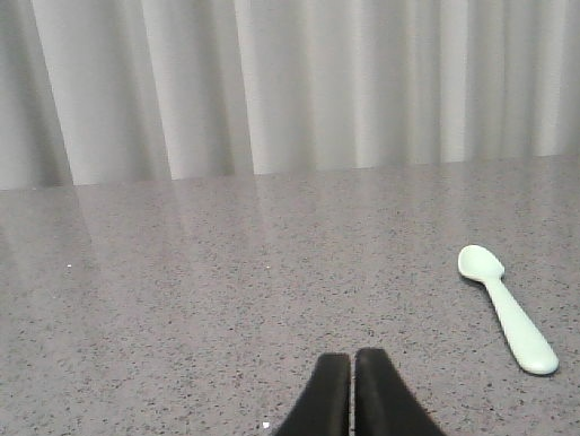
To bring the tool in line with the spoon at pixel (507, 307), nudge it right.
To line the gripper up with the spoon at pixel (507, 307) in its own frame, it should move 4 in right and 4 in down.
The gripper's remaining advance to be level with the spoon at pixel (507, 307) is 9 in.
